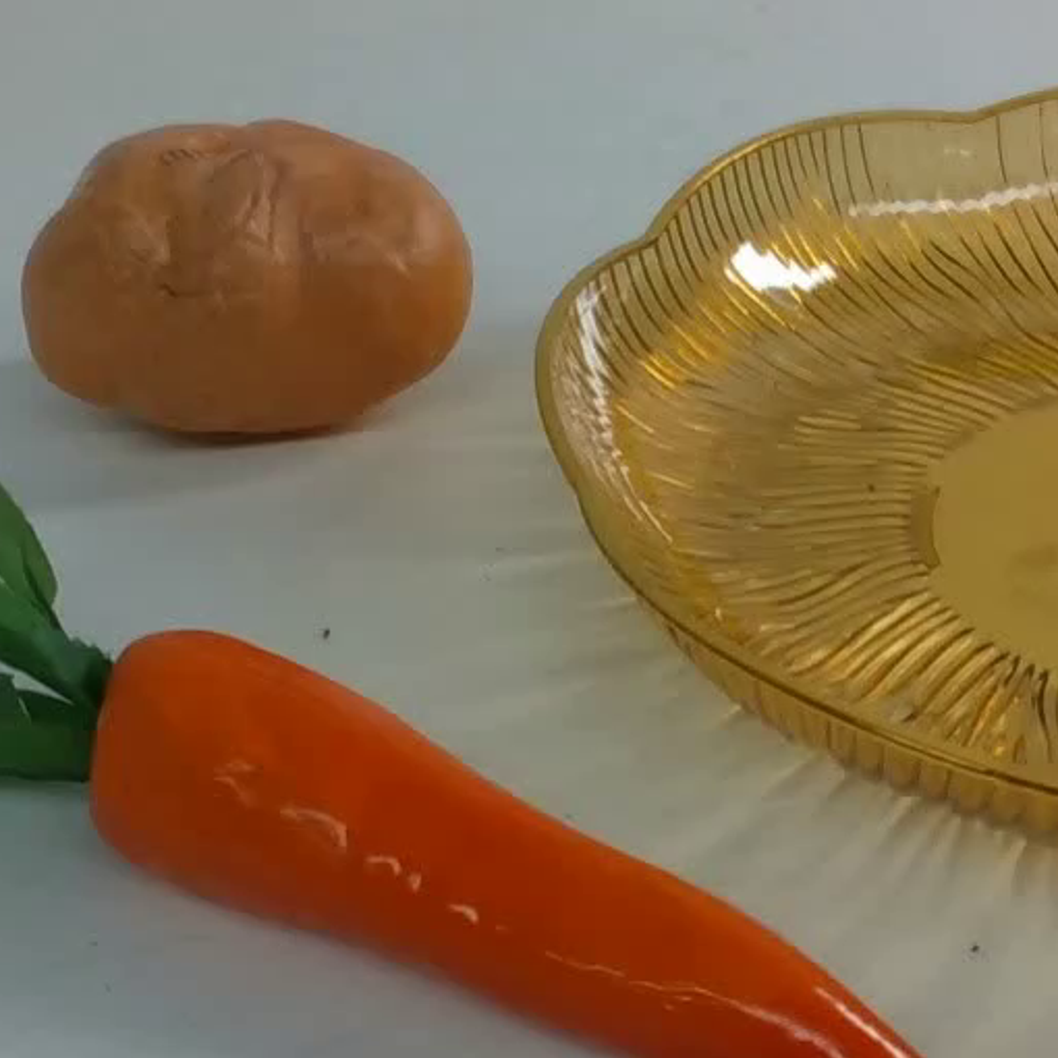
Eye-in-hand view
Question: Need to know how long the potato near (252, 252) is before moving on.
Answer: At its longest, the potato near (252, 252) measures roughly 92 mm.

